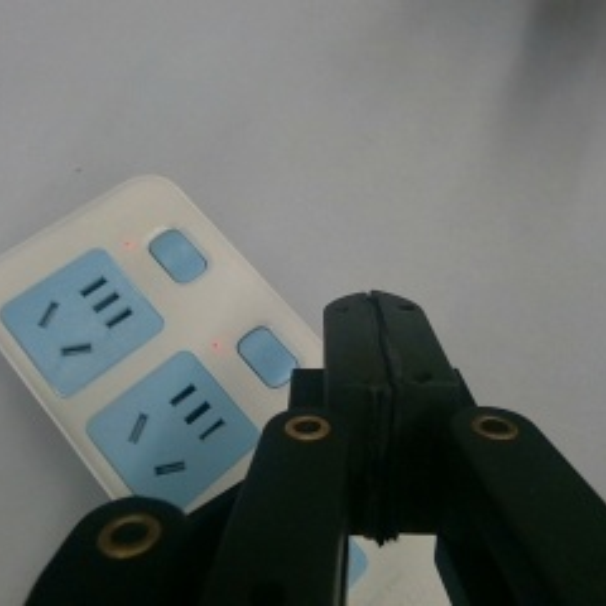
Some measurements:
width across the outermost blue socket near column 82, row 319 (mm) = 34
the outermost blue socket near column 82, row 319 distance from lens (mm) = 155
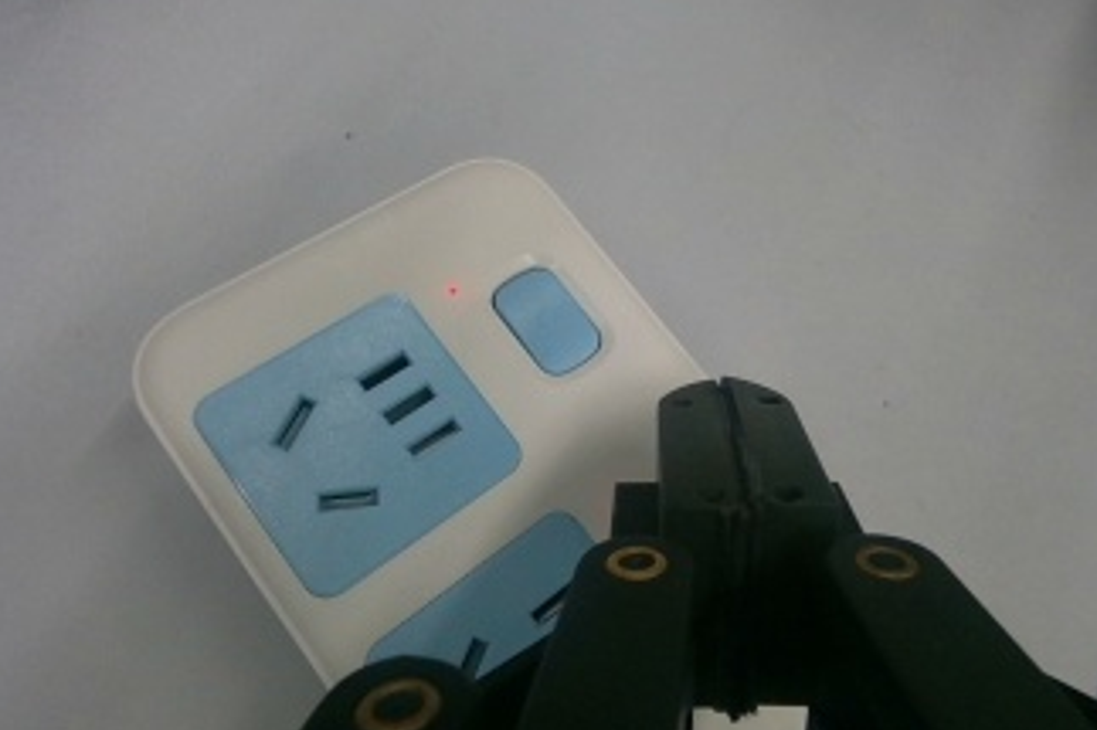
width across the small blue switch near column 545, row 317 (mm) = 12
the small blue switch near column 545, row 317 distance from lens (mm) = 118
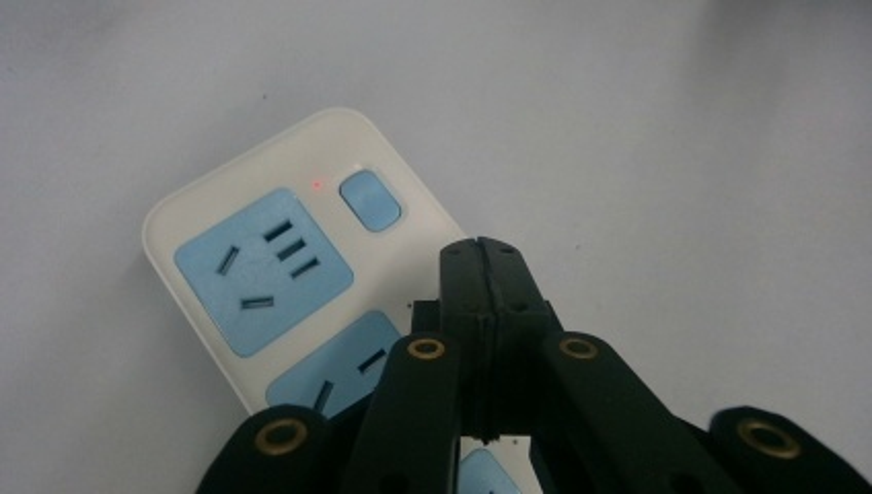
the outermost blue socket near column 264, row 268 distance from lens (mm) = 115
